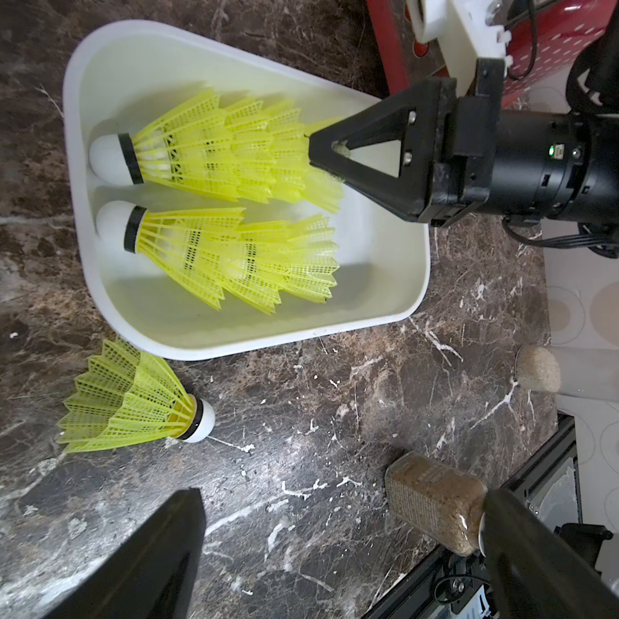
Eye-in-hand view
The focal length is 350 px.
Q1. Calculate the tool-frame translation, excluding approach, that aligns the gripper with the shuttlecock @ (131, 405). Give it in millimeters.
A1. 105 mm to the left, 30 mm down.

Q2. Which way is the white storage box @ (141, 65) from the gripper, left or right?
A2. Left.

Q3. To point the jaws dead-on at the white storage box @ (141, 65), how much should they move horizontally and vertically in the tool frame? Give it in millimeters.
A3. 108 mm to the left, 114 mm up.

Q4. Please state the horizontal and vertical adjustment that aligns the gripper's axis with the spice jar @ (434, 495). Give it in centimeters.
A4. 8.3 cm to the right, 18.8 cm down.

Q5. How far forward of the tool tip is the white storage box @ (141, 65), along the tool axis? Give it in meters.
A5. About 0.161 m.

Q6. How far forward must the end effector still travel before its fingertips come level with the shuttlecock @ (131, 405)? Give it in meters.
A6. About 0.072 m.

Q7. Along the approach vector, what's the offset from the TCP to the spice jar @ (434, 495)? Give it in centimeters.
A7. About 14.1 cm.

